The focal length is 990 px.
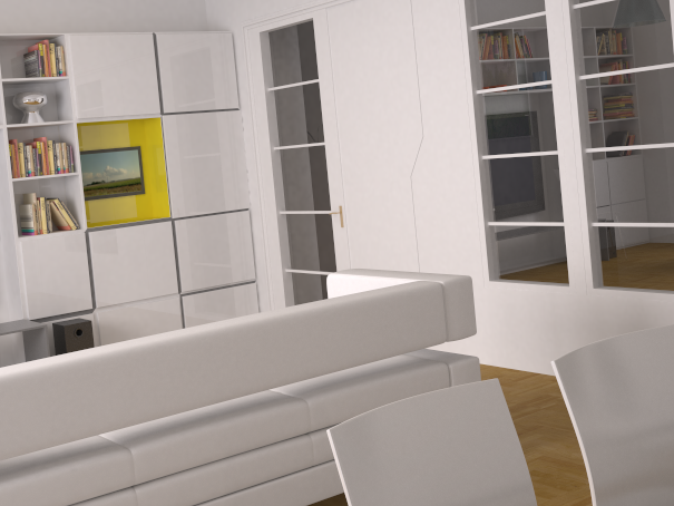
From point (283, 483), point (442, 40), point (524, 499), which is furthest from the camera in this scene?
point (442, 40)

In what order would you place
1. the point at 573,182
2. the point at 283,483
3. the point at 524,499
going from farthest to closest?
the point at 573,182
the point at 283,483
the point at 524,499

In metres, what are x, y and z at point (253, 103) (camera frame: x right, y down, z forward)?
(-0.67, -1.21, 7.90)

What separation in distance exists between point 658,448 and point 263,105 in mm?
5723

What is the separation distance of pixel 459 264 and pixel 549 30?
1.61m

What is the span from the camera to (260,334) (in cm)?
363

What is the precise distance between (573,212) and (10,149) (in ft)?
12.8

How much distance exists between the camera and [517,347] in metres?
6.14

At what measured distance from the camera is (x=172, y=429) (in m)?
3.49

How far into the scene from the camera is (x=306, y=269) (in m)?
8.36

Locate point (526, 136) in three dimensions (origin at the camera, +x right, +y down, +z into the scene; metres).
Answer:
(1.11, -0.69, 5.90)

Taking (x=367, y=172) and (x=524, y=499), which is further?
(x=367, y=172)

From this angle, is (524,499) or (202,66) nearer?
(524,499)

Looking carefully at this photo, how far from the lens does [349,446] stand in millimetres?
1946

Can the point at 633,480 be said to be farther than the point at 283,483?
No

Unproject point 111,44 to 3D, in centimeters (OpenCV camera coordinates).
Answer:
(-171, -158, 731)

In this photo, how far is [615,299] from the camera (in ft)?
18.2

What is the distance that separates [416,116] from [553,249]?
1.30m

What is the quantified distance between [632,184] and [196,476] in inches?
120

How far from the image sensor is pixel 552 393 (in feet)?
18.3

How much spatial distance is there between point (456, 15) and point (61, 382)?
3880mm

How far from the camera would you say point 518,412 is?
525 cm

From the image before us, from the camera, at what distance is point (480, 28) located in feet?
19.8
